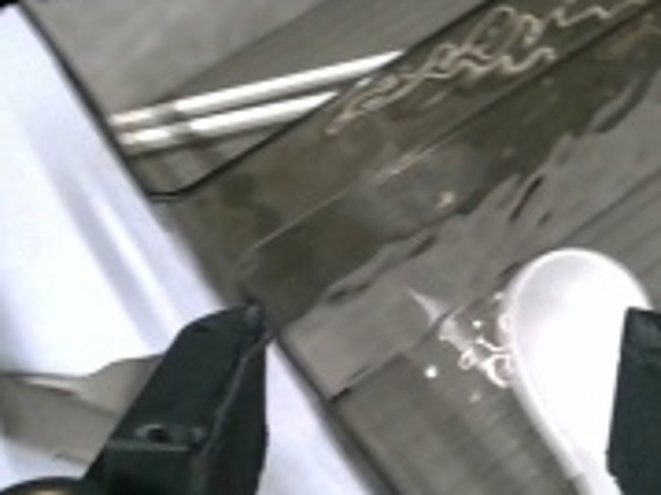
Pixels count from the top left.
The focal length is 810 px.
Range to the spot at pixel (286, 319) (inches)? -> Looks like 8.7 in.
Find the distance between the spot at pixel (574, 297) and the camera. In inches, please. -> Roughly 9.1 in from the viewpoint.
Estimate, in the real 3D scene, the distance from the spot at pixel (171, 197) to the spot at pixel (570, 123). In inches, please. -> approx 4.6 in
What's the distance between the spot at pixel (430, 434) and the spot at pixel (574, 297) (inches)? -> ~2.3 in
